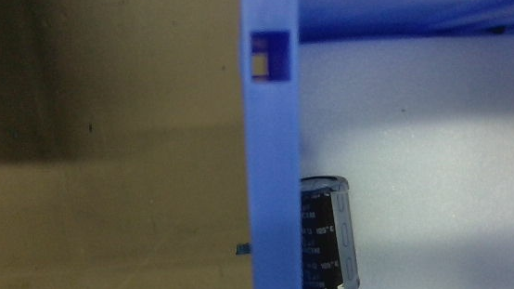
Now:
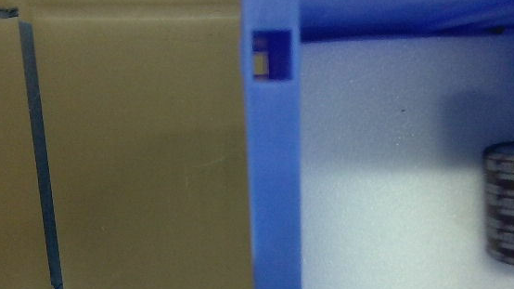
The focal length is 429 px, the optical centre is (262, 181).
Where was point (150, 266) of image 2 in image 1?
out of view
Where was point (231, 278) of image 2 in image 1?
out of view
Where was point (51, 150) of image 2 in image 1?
out of view
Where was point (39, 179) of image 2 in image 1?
out of view
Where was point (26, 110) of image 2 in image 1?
out of view
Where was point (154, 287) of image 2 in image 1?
out of view
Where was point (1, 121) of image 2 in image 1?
out of view
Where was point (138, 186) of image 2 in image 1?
out of view
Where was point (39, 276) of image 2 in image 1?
out of view
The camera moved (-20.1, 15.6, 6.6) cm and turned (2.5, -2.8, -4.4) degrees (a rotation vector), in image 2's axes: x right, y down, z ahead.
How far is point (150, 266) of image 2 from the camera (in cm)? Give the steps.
Match in image 1: out of view, so can't triangulate
Depth by eye ≈ 36.8 cm
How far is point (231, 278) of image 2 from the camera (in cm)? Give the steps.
Match in image 1: out of view, so can't triangulate
Depth by eye ≈ 36.9 cm
